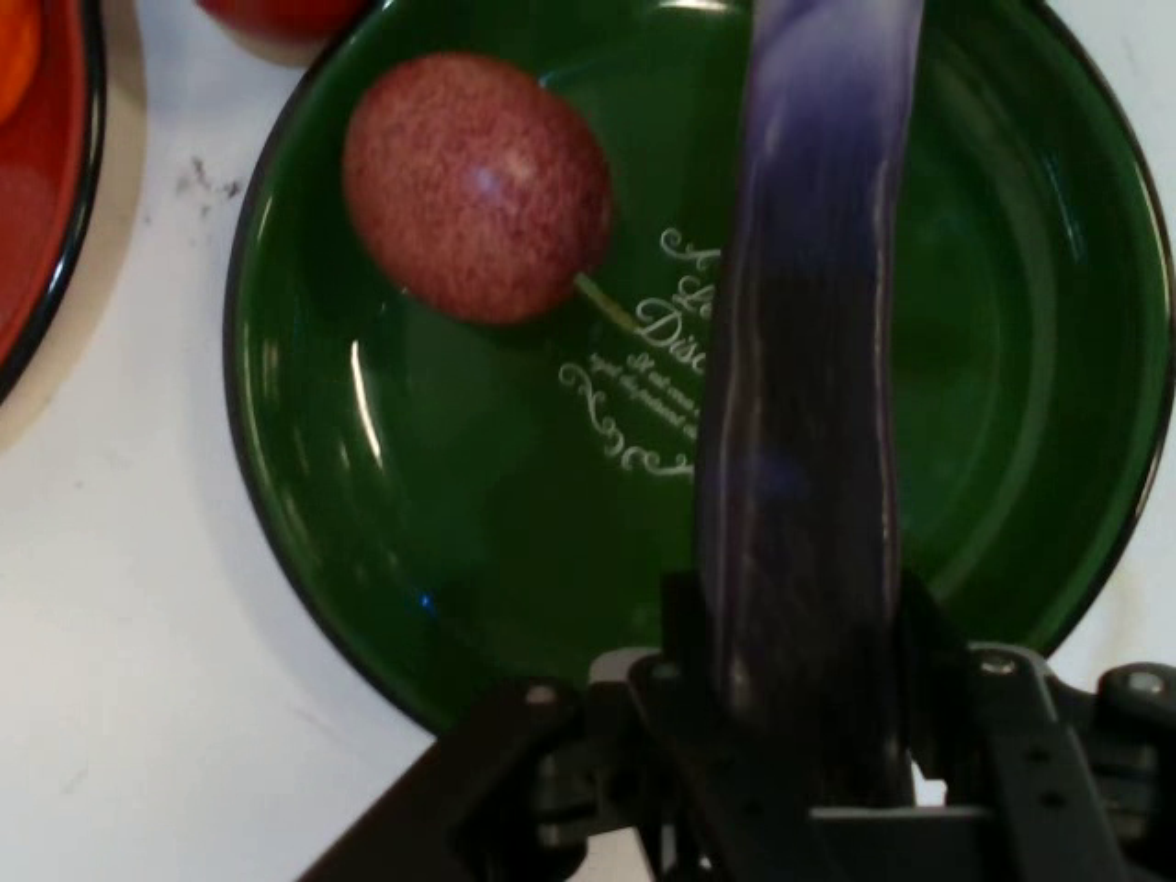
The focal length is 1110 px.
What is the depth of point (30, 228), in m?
0.312
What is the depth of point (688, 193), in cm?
30.0
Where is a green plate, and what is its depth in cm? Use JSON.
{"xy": [370, 533], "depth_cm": 30.1}
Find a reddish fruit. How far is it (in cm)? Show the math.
Pixel: (480, 190)
Endpoints: (357, 103), (587, 269)
Apparent span = sqrt((587 - 357)^2 + (269 - 103)^2) = 284 px
True span: about 6.6 cm
Depth = focal length * true span / apparent span = 1110 * 6.6 / 284 = 25.8 cm
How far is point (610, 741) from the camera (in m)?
0.134
